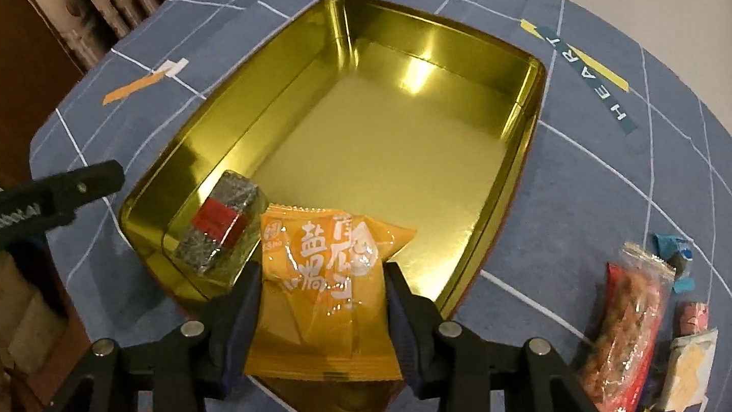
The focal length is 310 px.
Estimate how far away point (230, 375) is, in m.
0.067
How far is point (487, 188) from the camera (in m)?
0.176
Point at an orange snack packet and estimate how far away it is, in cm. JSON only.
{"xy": [324, 308], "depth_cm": 10.2}
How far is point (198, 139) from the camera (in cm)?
18.9
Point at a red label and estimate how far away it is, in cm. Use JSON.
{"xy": [214, 219], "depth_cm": 15.9}
